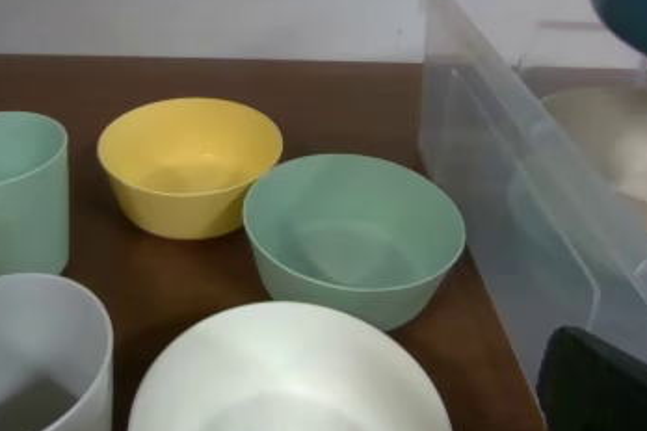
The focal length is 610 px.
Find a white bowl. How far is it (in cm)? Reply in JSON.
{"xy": [285, 398], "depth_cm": 27.4}
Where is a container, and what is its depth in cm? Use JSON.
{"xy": [575, 266], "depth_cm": 23.5}
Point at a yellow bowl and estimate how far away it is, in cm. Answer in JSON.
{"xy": [190, 147], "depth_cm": 44.7}
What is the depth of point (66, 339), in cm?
24.7
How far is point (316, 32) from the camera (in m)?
0.61
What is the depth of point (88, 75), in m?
0.59
